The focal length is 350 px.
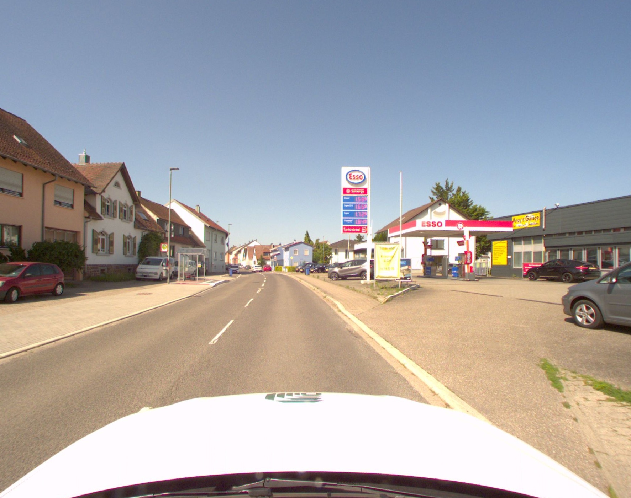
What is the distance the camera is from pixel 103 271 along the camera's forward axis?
25.3 m

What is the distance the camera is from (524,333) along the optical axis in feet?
24.1

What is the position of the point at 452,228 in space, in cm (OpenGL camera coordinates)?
(1080, 160, -2872)

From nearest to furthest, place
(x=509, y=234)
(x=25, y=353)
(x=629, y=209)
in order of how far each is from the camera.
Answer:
(x=25, y=353) < (x=629, y=209) < (x=509, y=234)

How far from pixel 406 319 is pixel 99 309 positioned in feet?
31.8

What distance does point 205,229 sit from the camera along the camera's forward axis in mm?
50427

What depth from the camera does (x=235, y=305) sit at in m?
12.6

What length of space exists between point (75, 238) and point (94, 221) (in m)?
2.17

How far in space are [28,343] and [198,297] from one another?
9.69m

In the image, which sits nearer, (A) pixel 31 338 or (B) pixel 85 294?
(A) pixel 31 338

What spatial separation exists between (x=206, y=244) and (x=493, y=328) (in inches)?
1872

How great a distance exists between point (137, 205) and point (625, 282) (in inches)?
1262

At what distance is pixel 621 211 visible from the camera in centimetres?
2658

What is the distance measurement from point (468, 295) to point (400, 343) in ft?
31.7

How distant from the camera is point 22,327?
7570 mm

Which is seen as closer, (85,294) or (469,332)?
(469,332)

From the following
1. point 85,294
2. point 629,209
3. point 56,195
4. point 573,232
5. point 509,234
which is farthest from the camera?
point 509,234

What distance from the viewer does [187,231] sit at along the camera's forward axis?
44.0 meters

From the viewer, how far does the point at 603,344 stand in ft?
20.9

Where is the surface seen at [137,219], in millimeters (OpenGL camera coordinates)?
(-16891, 2736, -31360)

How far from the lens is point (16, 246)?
17.7 meters

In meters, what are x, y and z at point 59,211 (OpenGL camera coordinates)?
(-16.27, 2.33, -20.66)

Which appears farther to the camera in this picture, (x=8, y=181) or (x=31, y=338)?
(x=8, y=181)
